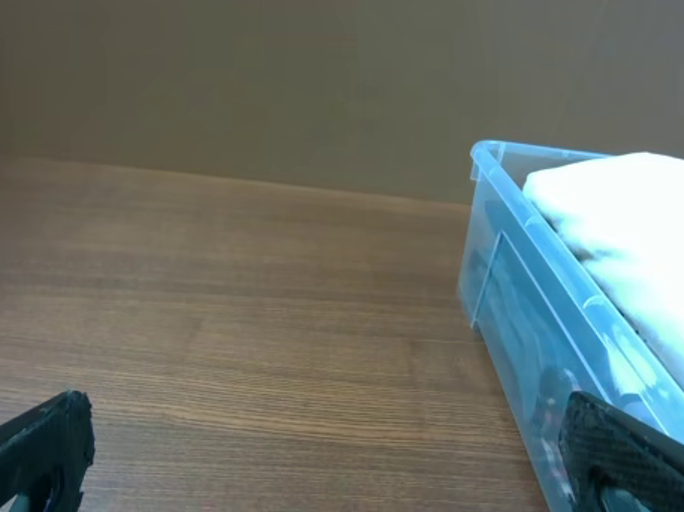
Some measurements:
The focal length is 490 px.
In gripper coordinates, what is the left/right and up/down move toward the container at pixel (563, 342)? right 11.8 cm and down 8.0 cm
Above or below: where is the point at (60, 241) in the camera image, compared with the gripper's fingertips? above
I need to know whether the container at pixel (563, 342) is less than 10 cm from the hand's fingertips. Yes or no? no
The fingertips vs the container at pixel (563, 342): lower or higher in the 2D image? lower
